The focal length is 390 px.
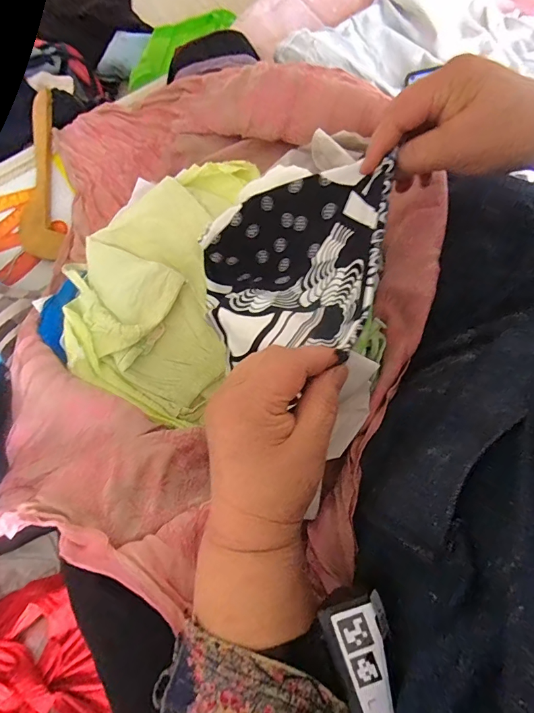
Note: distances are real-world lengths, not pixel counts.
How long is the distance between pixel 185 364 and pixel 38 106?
0.491 metres

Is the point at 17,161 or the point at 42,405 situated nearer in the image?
the point at 42,405

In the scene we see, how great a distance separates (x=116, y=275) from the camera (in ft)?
1.357

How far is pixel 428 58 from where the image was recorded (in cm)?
52.2

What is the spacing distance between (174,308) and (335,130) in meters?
0.256

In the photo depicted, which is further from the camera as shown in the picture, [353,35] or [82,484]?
[353,35]

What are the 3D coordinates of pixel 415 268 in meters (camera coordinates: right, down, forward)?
(0.132, -0.078, 0.347)

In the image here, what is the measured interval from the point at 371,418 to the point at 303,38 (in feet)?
1.750

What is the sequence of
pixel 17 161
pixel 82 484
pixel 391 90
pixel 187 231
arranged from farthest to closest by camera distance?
pixel 17 161, pixel 391 90, pixel 187 231, pixel 82 484

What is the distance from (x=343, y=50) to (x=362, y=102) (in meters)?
0.206

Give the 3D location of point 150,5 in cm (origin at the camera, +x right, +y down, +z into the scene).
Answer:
(-34.5, -103.8, 116.0)

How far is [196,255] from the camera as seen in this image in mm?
425

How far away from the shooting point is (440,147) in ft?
0.891

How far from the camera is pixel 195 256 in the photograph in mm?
425

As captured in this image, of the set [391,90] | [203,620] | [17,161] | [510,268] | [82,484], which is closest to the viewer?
[203,620]

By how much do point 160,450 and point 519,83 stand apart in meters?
0.370

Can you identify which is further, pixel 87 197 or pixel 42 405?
pixel 87 197

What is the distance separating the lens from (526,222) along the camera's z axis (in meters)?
0.346

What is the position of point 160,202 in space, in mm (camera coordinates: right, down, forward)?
(-113, -164, 418)

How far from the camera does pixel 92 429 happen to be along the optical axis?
0.336 m

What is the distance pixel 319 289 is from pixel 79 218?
39.2 cm

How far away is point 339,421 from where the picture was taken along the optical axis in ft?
1.056

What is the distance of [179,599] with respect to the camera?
25.8 cm
